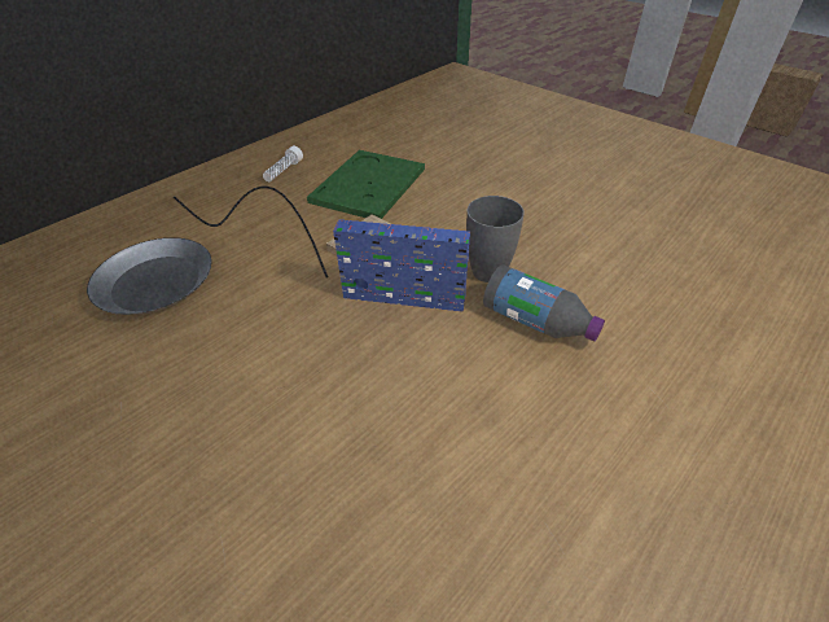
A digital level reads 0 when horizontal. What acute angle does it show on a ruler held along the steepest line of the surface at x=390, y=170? 0 deg
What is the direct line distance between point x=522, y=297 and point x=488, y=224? 15.1 cm
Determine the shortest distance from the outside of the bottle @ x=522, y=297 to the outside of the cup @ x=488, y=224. 1.1 cm
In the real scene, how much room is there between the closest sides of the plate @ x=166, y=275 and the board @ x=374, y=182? 20.4 cm
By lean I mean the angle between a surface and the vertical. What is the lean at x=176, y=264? 90 deg
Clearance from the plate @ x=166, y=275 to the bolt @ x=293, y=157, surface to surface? 21.6 cm
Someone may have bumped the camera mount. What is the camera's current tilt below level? 45 deg
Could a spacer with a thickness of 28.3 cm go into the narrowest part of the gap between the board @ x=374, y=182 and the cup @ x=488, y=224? no
